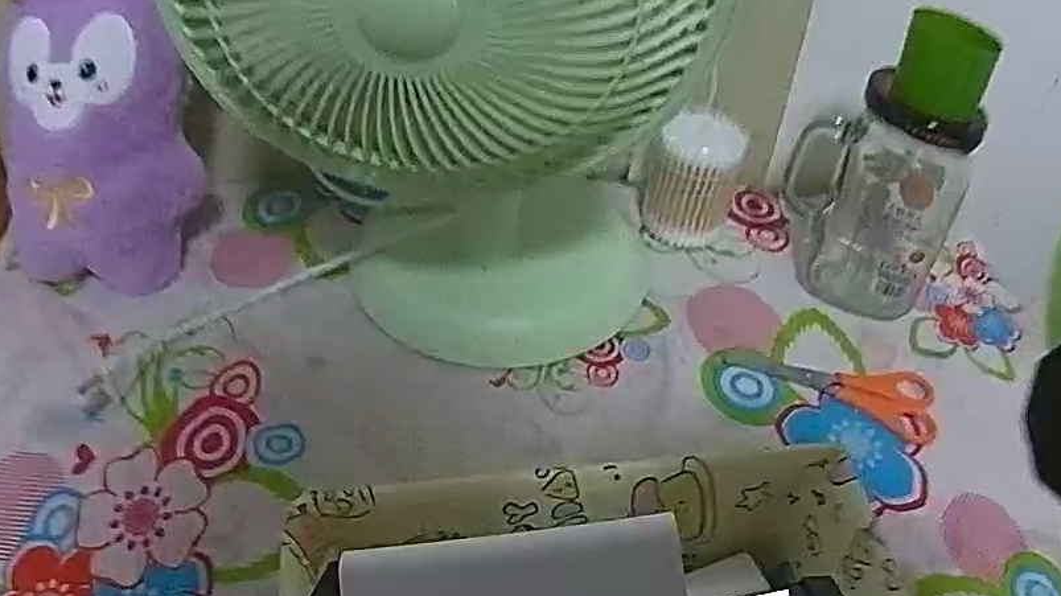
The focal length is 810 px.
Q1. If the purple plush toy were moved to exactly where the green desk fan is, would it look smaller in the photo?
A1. no

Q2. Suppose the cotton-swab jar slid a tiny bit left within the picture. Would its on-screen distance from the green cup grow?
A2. yes

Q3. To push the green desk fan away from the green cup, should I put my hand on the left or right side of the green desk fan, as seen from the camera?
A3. right

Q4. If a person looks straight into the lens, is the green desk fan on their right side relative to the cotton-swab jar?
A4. yes

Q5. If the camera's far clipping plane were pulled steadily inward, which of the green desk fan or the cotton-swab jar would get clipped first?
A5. the cotton-swab jar

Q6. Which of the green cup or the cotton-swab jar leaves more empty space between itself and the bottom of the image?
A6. the green cup

